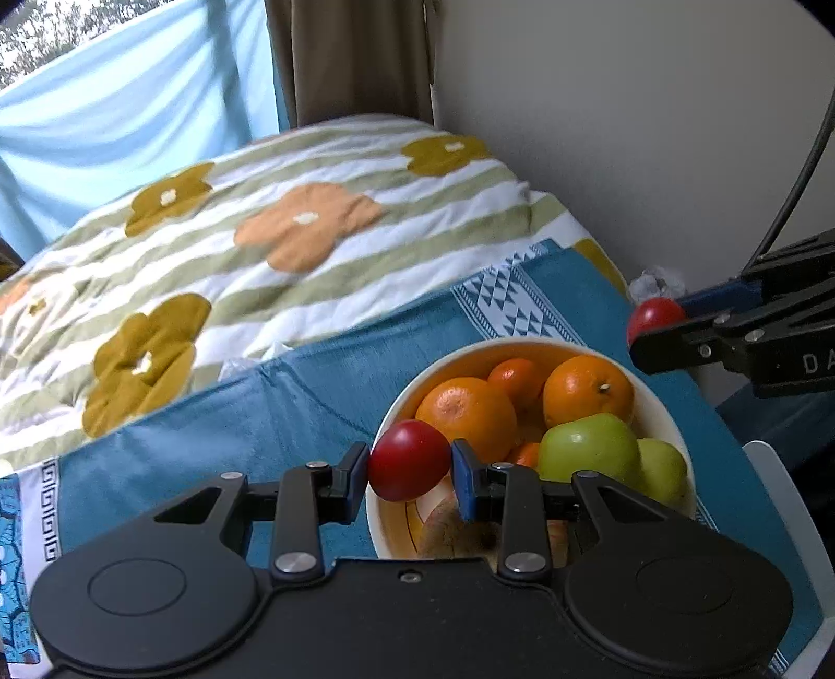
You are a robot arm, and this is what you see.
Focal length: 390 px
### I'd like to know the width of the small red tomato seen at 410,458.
33 mm wide.

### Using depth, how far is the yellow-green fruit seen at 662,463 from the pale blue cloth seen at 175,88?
1531 mm

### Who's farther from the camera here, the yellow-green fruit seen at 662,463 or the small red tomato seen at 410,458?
The yellow-green fruit, by depth.

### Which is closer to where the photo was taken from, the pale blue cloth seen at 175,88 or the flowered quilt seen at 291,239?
That would be the flowered quilt.

